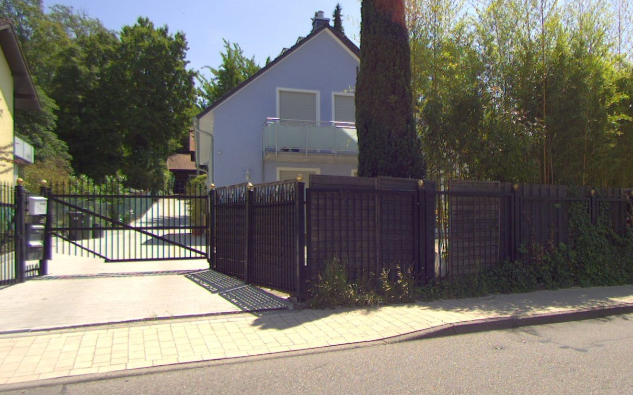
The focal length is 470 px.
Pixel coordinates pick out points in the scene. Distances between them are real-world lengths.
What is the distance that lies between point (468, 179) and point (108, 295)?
671cm

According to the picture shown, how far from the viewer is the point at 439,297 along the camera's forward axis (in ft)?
24.8

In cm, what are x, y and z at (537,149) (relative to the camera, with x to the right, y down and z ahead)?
(478, -100, 984)

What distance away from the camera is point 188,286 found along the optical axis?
8307mm

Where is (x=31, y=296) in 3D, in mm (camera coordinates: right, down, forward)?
(-4371, 1473, 7682)

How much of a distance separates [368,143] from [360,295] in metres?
2.91

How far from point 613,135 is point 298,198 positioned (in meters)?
7.86

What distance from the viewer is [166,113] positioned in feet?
175

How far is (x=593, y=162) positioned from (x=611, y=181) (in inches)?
33.8

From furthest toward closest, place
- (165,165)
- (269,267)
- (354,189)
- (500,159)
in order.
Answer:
(165,165) > (500,159) > (269,267) > (354,189)

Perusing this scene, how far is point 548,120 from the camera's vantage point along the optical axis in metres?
9.48

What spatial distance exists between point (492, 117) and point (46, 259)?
410 inches

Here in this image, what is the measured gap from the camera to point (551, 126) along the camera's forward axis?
9672 millimetres

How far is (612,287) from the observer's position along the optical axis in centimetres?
828

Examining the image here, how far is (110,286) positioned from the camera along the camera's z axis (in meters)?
8.35

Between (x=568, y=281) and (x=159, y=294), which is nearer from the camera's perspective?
(x=159, y=294)

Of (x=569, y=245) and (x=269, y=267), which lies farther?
(x=569, y=245)

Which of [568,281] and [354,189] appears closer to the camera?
[354,189]

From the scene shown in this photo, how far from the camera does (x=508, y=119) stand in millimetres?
8436

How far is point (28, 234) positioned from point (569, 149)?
1086 cm

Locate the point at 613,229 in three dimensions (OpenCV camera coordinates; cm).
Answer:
(661, 68, 992)

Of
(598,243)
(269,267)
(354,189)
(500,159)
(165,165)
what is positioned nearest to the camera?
(354,189)

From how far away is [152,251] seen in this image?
12.5 metres
